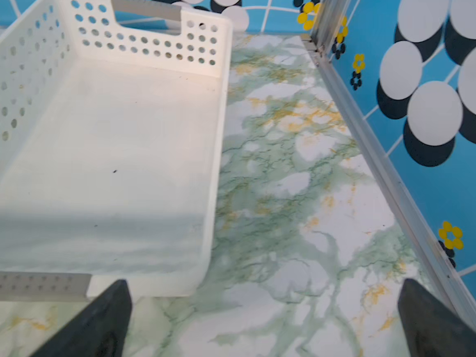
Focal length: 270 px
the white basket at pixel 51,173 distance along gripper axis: 0.16 m.
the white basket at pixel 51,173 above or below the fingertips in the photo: Above.
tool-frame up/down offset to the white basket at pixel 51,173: Down 0.06 m.
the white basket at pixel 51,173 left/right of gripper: Left.
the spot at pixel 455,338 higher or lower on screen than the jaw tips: Lower.
